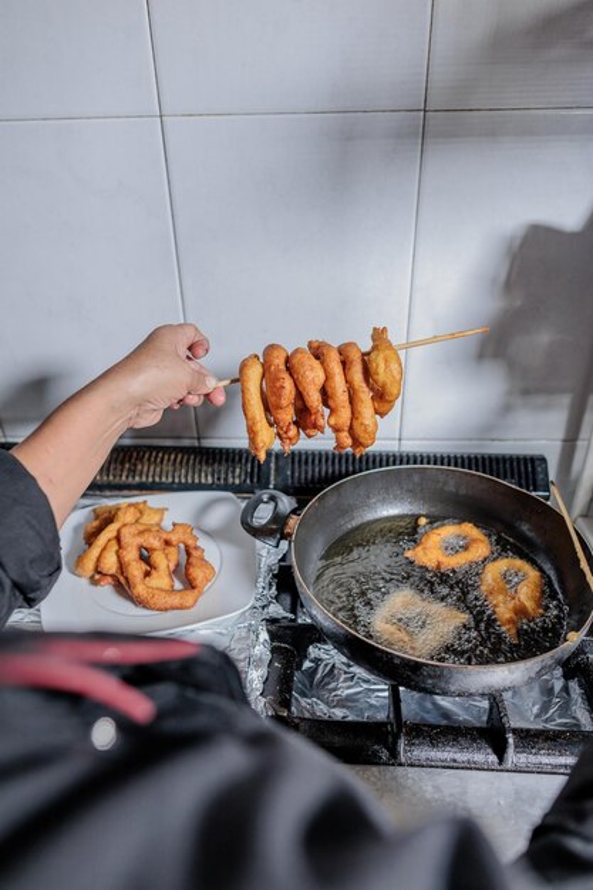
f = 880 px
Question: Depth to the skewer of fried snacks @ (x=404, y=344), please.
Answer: Approximately 0.82 m.

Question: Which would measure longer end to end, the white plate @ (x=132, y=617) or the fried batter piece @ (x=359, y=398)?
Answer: In real life, the white plate.

